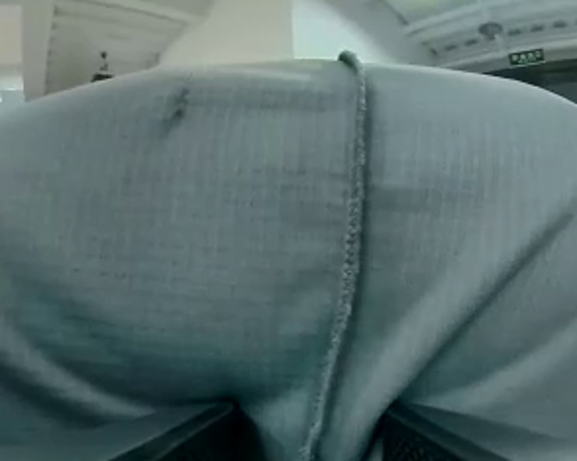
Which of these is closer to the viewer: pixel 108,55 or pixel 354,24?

pixel 354,24

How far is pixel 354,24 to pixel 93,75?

3.02 meters

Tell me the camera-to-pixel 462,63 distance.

2.84 meters

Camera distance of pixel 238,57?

1.85 meters

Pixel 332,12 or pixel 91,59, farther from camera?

pixel 91,59

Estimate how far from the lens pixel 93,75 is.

3.04 meters

